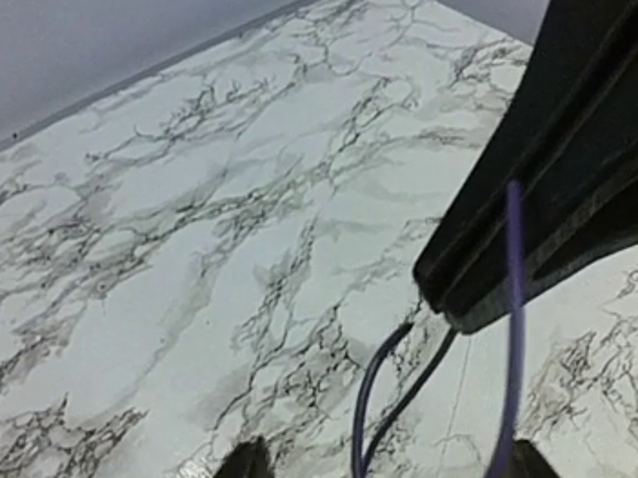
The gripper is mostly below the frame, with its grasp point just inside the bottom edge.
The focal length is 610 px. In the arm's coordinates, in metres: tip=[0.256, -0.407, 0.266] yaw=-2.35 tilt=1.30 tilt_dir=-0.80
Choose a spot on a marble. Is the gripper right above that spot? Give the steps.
Marble: pixel (168, 280)
Where the gripper would land: below the picture
Gap right in the picture ~ -0.140 m
Gap up in the picture ~ 0.224 m
Picture right, in the arm's axes = (cos(yaw), sin(yaw)) = (cos(-2.35), sin(-2.35)) = (-0.703, -0.711)
Picture up, in the arm's axes = (-sin(yaw), cos(yaw)) = (0.711, -0.703)
Move = gap right * picture right + gap up * picture up = -0.140 * (-0.703, -0.711) + 0.224 * (0.711, -0.703) = (0.258, -0.058) m
New position = tip + move = (0.256, -0.407) + (0.258, -0.058) = (0.514, -0.465) m
Length of the move = sqrt(0.258**2 + (-0.058)**2) = 0.264 m
Lined up (within 0.02 m)? 0.264 >= 0.02, so no
